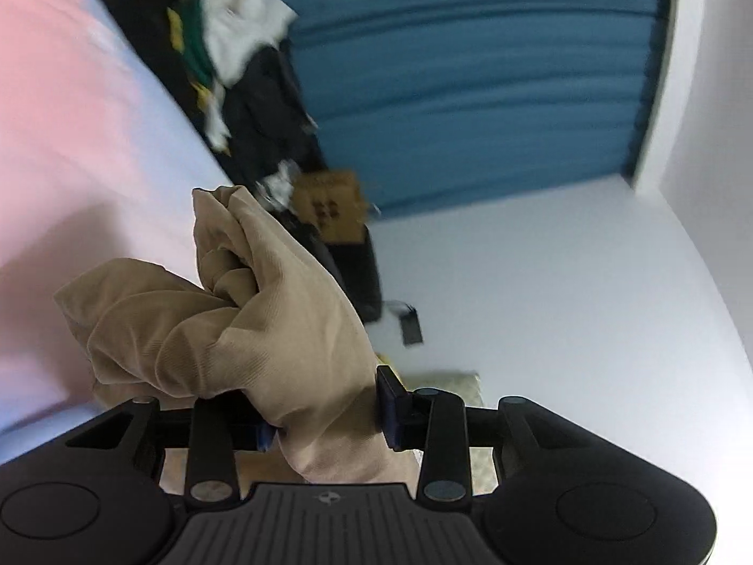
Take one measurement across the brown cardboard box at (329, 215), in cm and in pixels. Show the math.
Actual size ≈ 31.4 cm
Edges: (328, 170), (330, 242)
Size in pixels = √((330 − 328)² + (242 − 170)²) = 72 px
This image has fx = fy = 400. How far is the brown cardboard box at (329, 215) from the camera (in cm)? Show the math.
Distance = focal length × actual size ÷ size in pixels = 400 × 31.4 ÷ 72 = 174.4 cm
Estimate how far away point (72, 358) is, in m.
0.243
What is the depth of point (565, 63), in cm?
130.9
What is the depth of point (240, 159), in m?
1.025
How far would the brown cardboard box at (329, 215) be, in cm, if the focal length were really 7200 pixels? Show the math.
Distance = focal length × actual size ÷ size in pixels = 7200 × 31.4 ÷ 72 = 3140.0 cm
